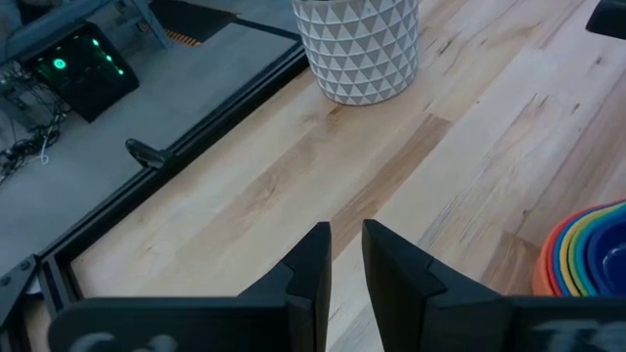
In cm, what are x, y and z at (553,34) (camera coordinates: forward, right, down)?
(37.5, 28.5, -17.2)

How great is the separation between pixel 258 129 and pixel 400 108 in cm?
17.5

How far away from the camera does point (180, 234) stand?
0.331 meters

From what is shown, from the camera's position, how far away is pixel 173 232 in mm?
335

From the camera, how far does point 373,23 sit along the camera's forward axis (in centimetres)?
30.2

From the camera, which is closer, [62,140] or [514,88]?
[514,88]

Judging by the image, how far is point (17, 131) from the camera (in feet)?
8.461

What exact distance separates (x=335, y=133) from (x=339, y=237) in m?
0.132

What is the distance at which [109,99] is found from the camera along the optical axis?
8.194 ft

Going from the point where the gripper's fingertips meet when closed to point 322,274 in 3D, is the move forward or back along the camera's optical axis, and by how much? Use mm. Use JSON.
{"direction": "back", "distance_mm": 41}

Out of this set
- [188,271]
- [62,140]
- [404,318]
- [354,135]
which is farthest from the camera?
[62,140]

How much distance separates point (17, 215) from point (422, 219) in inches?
101.36

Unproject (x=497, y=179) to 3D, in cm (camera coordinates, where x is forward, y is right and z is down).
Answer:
(27.9, 16.1, 0.1)

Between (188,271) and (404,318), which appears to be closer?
(404,318)

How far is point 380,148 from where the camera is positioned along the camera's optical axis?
33.4cm

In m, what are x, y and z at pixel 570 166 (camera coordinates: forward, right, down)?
(0.270, 0.220, -0.010)

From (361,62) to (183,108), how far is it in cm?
216.3

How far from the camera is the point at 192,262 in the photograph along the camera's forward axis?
0.306m

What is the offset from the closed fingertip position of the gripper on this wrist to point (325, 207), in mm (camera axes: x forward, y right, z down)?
(197, -1, 9)

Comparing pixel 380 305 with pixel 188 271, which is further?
pixel 188 271

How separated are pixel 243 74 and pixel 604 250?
7.762 ft

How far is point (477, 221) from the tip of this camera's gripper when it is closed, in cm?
19.6

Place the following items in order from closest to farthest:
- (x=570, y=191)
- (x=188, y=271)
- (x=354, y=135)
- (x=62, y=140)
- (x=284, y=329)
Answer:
(x=284, y=329), (x=570, y=191), (x=188, y=271), (x=354, y=135), (x=62, y=140)

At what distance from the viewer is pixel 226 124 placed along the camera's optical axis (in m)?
0.413

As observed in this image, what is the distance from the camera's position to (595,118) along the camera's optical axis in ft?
0.957

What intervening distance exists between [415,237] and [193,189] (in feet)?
0.821

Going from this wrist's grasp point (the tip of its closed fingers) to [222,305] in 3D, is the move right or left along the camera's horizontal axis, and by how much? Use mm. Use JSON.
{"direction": "left", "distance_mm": 20}
